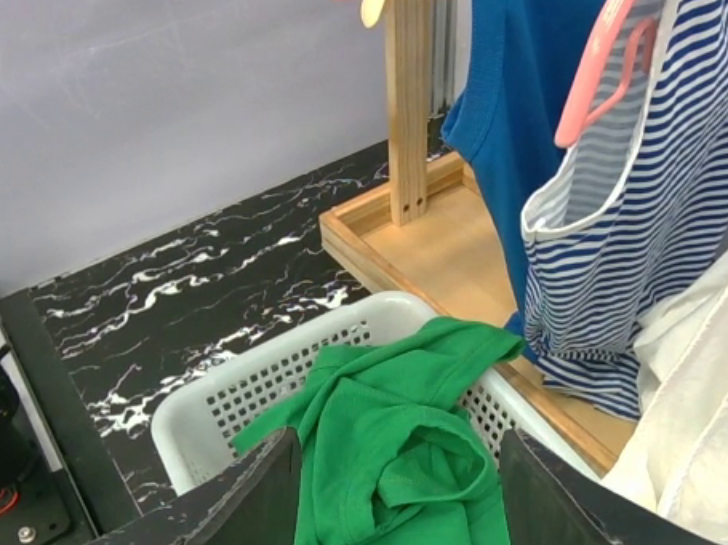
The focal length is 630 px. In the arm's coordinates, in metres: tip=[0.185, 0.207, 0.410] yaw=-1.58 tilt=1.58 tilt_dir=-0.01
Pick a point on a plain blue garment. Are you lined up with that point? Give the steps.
Plain blue garment: at (535, 16)
Going straight down, the gripper lands: below the image
Error right in the image ≈ 0.085 m
Error up in the image ≈ 0.327 m
Image right, in the arm's axes = (cos(yaw), sin(yaw)) = (cos(-1.58), sin(-1.58)) = (-0.009, -1.000)
Image up, in the arm's axes = (-sin(yaw), cos(yaw)) = (1.000, -0.009)
Move = error right * image right + error up * image up = 0.085 * (-0.009, -1.000) + 0.327 * (1.000, -0.009) = (0.326, -0.088) m
New position = tip + move = (0.185, 0.207) + (0.326, -0.088) = (0.511, 0.119) m
Distance to move = sqrt(0.326^2 + (-0.088)^2) = 0.338 m
Lined up (within 0.02 m)? 0.338 >= 0.02, so no
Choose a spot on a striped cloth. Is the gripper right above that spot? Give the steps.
Striped cloth: at (639, 242)
Going straight down, the gripper lands: below the image
Error right in the image ≈ 0.141 m
Error up in the image ≈ 0.210 m
Image right, in the arm's axes = (cos(yaw), sin(yaw)) = (cos(-1.58), sin(-1.58)) = (-0.009, -1.000)
Image up, in the arm's axes = (-sin(yaw), cos(yaw)) = (1.000, -0.009)
Move = error right * image right + error up * image up = 0.141 * (-0.009, -1.000) + 0.210 * (1.000, -0.009) = (0.209, -0.143) m
New position = tip + move = (0.185, 0.207) + (0.209, -0.143) = (0.394, 0.064) m
Distance to move = sqrt(0.209^2 + (-0.143)^2) = 0.253 m
Lined up (within 0.02 m)? 0.253 >= 0.02, so no
